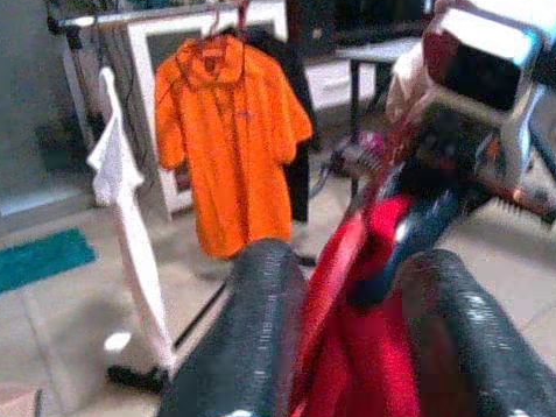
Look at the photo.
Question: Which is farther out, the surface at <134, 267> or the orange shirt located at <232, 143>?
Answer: the orange shirt located at <232, 143>

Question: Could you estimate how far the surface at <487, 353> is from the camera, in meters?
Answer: 0.06 meters

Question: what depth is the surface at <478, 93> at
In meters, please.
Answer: 0.19 meters

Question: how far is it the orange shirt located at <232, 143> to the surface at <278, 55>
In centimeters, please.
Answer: 27 centimeters

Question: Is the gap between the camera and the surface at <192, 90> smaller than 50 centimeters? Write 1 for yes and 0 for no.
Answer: 0

